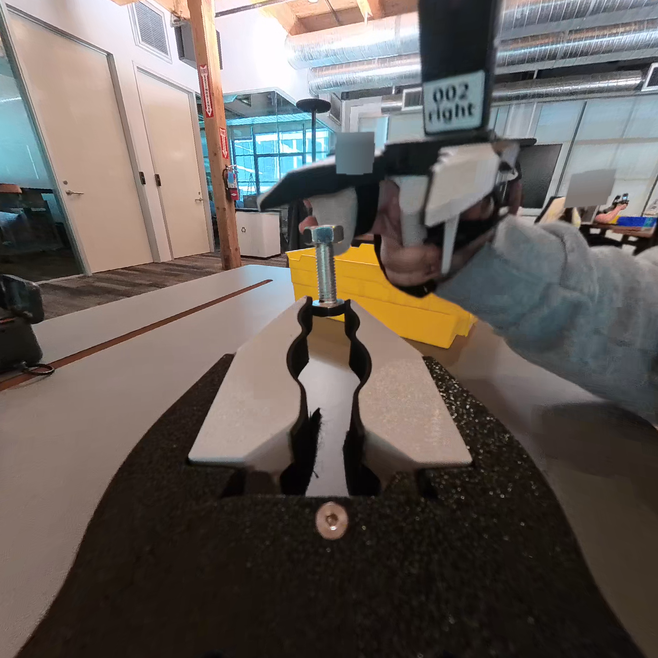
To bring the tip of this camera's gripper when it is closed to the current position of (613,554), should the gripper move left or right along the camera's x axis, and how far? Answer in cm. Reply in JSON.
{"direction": "right", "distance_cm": 15.7}

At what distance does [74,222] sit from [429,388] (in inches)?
170.98

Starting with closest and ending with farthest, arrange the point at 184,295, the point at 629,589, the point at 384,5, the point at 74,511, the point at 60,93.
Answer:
1. the point at 629,589
2. the point at 74,511
3. the point at 184,295
4. the point at 60,93
5. the point at 384,5

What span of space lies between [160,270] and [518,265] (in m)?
4.225

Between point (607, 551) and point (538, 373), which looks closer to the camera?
point (607, 551)

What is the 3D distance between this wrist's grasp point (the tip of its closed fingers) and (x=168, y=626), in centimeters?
12.9

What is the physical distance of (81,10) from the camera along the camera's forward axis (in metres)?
2.873

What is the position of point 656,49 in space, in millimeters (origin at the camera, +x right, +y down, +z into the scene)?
(4067, -3464, 3425)

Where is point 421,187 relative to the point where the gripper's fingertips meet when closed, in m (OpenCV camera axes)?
(0.062, -0.080, 0.033)

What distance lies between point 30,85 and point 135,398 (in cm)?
431.7

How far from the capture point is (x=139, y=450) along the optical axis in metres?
0.065

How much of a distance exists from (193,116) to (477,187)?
5.712m

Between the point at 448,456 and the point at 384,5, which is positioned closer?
the point at 448,456

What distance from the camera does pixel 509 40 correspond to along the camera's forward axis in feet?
11.690

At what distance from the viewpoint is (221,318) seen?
459mm

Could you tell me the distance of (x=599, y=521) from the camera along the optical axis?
0.169 m

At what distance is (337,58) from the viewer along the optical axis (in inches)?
158.01

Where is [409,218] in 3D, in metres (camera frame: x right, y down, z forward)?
(0.056, -0.077, 0.192)

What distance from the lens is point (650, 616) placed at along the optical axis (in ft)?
0.424

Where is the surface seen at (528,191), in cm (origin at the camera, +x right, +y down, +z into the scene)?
(334.5, -231.1, 462.6)

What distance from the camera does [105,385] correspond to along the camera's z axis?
0.917ft

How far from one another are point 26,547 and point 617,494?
0.356 metres

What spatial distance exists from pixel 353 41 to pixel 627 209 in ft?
16.968

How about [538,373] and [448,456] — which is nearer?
[448,456]

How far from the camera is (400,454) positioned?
0.212 ft

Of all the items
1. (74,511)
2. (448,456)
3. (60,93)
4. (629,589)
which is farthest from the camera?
(60,93)

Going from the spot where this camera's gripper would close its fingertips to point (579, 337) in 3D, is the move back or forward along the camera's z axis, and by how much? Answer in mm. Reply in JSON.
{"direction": "forward", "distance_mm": 72}
